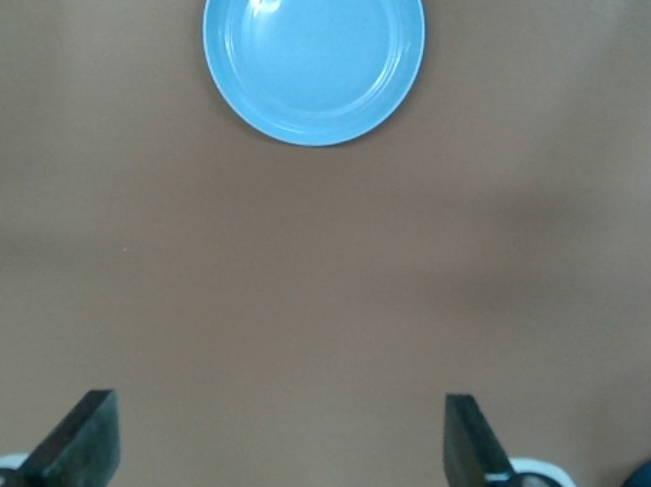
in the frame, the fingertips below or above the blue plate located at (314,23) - below
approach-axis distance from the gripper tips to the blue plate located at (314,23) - 0.374 meters
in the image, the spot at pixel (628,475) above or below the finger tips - below
